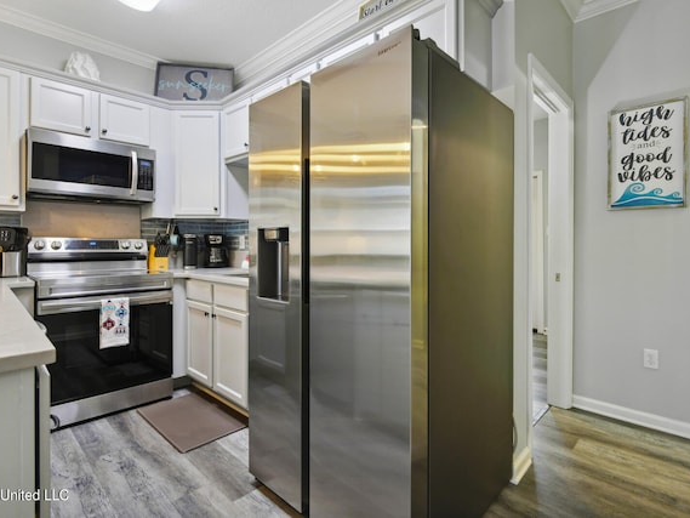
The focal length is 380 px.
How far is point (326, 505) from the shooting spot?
141 centimetres

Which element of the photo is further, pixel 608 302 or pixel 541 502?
pixel 608 302

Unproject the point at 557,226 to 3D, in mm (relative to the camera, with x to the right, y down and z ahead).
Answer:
(1463, -226, 2584)

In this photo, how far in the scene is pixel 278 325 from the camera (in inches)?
63.6

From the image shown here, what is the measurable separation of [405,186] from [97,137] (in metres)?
2.58

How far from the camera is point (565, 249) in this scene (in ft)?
8.31

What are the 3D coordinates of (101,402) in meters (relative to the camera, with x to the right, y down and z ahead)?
(-1.56, 0.91, 2.46)

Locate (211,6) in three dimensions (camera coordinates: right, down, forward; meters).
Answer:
(-0.87, -1.65, 2.51)

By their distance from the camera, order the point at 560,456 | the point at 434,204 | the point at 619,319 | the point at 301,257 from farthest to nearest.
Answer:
the point at 619,319
the point at 560,456
the point at 301,257
the point at 434,204

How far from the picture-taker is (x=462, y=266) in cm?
134

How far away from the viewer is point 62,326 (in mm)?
2312

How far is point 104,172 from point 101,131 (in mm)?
297

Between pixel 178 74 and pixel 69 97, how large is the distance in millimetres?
909

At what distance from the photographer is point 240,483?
1791 mm

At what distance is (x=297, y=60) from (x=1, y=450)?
229 cm

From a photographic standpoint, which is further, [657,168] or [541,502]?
[657,168]

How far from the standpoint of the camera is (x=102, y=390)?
2473 millimetres

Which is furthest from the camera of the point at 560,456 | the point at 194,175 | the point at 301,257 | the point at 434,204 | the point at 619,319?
the point at 194,175

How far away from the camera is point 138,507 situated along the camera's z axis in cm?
162

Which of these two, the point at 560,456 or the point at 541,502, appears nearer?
the point at 541,502

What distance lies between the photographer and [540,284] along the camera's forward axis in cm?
480

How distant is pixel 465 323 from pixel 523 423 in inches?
36.4

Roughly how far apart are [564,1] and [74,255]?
3.68 m
